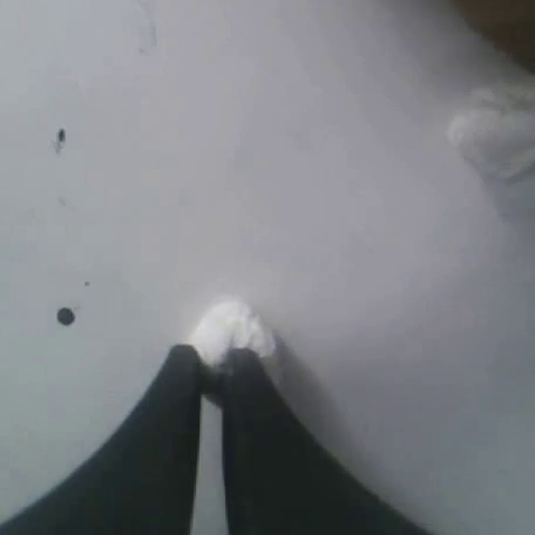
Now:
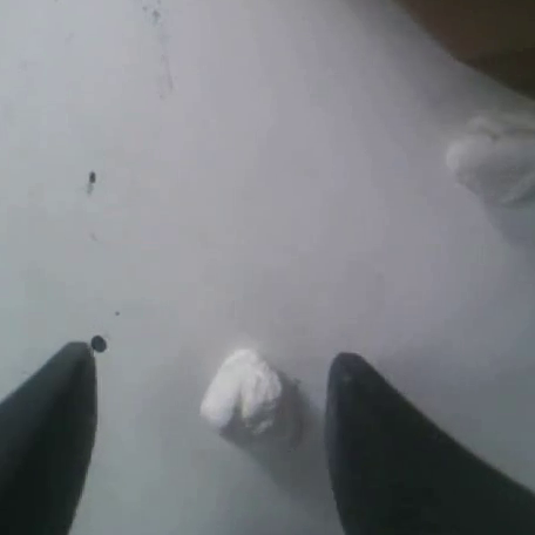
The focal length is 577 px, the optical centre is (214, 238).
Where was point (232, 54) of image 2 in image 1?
[225, 5]
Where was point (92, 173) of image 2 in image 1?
[61, 130]
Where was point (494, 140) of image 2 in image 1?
[502, 114]
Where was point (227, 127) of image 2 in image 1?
[215, 86]
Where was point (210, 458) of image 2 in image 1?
hidden
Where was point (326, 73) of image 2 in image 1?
[326, 33]
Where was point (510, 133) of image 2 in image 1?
[519, 106]
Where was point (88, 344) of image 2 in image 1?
[51, 321]
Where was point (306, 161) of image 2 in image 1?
[301, 128]
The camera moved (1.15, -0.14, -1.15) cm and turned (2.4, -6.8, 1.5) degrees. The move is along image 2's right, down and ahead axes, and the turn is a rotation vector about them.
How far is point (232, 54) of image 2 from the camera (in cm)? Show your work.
Same point in image 1: (225, 5)
Lens distortion: small
With the camera's turn undone = (225, 5) rotated by (-2.4, 6.8, -1.5) degrees = (287, 30)
Shift in x = 287 - 232 = 55 px
Pixels from centre = 287 - 214 = 73 px
Depth = (focal length * move right - pixels from centre * move ahead) / shift = (577 * 1.15 - 73 * (-1.15)) / 55 = (663.55 - (-83.95)) / 55 = 747.5 / 55 = 13.6 cm
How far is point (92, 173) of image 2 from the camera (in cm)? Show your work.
Same point in image 1: (61, 130)
Lens distortion: small
With the camera's turn undone = (61, 130) rotated by (-2.4, 6.8, -1.5) degrees = (131, 160)
Shift in x = 131 - 92 = 39 px
Pixels from centre = 131 - 214 = -83 px
Depth = (focal length * move right - pixels from centre * move ahead) / shift = (577 * 1.15 - (-83) * (-1.15)) / 39 = (663.55 - 95.45) / 39 = 568.1 / 39 = 14.6 cm
